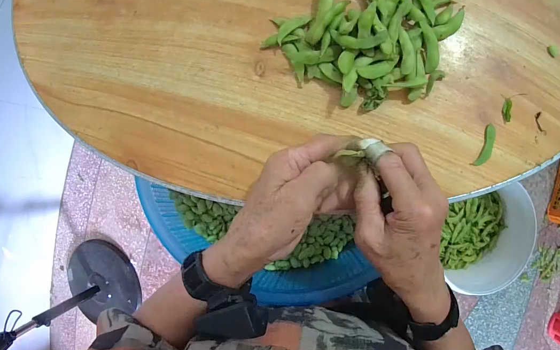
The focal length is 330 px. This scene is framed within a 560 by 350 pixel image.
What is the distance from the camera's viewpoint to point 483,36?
11.50 inches

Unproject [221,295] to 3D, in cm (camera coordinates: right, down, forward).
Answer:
(-5.2, 10.4, 27.0)

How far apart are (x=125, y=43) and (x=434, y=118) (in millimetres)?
359

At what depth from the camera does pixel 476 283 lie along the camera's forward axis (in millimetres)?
683

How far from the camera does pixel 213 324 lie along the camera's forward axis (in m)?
0.27

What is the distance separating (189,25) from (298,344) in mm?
351

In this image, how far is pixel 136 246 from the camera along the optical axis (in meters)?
1.16

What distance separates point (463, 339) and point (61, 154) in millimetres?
1363

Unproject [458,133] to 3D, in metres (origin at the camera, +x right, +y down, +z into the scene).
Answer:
(0.181, -0.046, 0.299)

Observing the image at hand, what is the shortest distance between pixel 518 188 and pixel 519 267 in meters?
0.21

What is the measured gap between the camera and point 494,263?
0.75 meters

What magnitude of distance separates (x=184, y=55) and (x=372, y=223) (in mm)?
260

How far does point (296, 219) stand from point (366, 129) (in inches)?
4.96

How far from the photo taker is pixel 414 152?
247mm

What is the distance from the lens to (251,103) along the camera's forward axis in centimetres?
32.4

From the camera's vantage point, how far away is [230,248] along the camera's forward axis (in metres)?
0.26

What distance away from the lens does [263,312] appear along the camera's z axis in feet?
0.87

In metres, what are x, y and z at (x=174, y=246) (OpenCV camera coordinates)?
(-0.132, 0.086, 0.387)
